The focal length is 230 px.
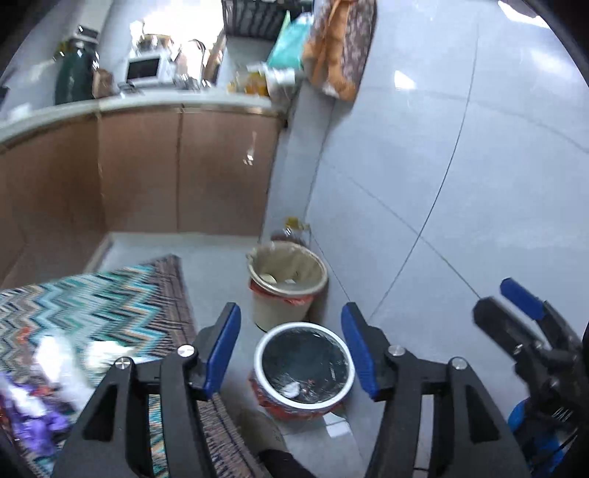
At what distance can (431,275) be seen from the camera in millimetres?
372

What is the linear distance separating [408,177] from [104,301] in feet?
2.077

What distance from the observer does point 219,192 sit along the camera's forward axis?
40.62 inches

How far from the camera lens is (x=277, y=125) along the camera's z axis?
35.76 inches

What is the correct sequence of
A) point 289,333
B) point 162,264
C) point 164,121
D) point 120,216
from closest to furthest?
1. point 162,264
2. point 289,333
3. point 164,121
4. point 120,216

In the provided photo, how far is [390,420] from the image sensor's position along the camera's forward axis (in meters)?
0.046

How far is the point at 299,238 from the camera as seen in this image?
944 millimetres

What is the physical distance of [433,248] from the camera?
14.56 inches

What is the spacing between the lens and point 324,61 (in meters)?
0.572

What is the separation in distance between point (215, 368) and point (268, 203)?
42.77 inches

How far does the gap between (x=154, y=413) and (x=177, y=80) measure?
1.574 meters

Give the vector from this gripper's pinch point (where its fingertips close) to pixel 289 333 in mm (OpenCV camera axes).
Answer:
(-4, 197, 449)

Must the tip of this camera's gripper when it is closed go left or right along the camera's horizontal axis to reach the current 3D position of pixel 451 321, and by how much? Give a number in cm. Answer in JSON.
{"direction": "right", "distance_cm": 28.6}

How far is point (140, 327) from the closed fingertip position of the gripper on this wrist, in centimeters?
26.7

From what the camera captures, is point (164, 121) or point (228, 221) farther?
point (228, 221)

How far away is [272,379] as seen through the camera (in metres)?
0.606

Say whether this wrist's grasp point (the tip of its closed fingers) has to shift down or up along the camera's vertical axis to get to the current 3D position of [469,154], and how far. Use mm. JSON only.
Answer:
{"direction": "up", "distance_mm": 196}

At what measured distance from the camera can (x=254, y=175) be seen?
102.9 cm

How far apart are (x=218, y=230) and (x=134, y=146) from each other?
2.052 ft

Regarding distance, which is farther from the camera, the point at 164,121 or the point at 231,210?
the point at 231,210

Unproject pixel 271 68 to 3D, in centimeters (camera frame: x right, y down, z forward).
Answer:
(-7.0, -63.2, 60.8)

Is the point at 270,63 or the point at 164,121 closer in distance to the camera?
the point at 270,63

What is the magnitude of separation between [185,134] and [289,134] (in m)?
0.457

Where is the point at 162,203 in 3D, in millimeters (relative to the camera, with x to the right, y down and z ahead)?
(-636, -217, 976)

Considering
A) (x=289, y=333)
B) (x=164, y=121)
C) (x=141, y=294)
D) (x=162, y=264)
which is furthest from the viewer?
(x=164, y=121)

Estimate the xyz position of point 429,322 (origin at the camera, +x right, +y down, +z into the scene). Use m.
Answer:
(0.269, 0.147, 0.366)

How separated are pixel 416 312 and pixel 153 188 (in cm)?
113.7
